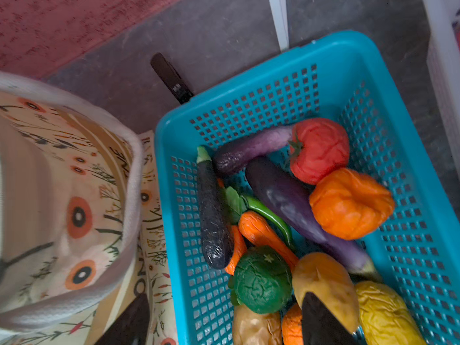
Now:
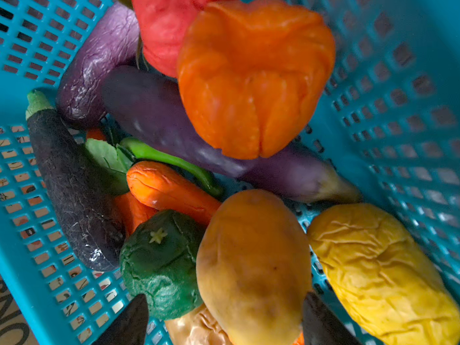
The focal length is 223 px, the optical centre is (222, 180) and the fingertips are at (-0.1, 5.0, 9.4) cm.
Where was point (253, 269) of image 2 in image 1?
[338, 289]
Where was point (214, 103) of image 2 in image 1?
[342, 209]
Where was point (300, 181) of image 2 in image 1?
[354, 259]
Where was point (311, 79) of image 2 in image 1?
[383, 216]
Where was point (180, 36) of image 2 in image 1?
[321, 170]
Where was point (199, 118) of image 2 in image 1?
[328, 210]
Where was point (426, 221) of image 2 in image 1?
[421, 303]
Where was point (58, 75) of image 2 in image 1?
[216, 143]
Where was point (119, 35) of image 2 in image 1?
[270, 144]
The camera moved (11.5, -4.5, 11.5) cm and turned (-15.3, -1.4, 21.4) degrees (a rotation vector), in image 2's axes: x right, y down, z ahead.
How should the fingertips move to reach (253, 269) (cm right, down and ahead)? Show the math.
In image 1: (338, 289)
Lens distortion: small
Corrected for the turn = (338, 289) rotated by (15.3, 1.4, -21.4) degrees = (357, 178)
Parallax in x = 357 - 253 = 104 px
Pixels from centre = 357 - 222 = 135 px
Depth = (focal length * move right - pixels from centre * move ahead) / parallax = (223 * 11.5 - 135 * 11.5) / 104 = (2564.5 - 1552.5) / 104 = 1012 / 104 = 9.7 cm
Right of the camera: about 1.3 cm
Down from the camera: about 3.6 cm
Offset = (right, down, depth) - fingertips = (1.3, 3.6, 9.7) - (-0.1, 5.0, 9.4) = (1.4, -1.4, 0.3) cm
Is that point where the fingertips would close? maybe
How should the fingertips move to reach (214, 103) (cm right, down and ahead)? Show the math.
In image 1: (342, 209)
Lens distortion: small
Corrected for the turn = (342, 209) rotated by (15.3, 1.4, -21.4) degrees = (344, 101)
Parallax in x = 344 - 214 = 130 px
Pixels from centre = 344 - 222 = 122 px
Depth = (focal length * move right - pixels from centre * move ahead) / parallax = (223 * 11.5 - 122 * 11.5) / 130 = (2564.5 - 1403) / 130 = 1161.5 / 130 = 8.9 cm
Right of the camera: about -0.3 cm
Down from the camera: about -2.9 cm
Offset = (right, down, depth) - fingertips = (-0.3, -2.9, 8.9) - (-0.1, 5.0, 9.4) = (-0.2, -7.9, -0.5) cm
Is that point where the fingertips would close? no
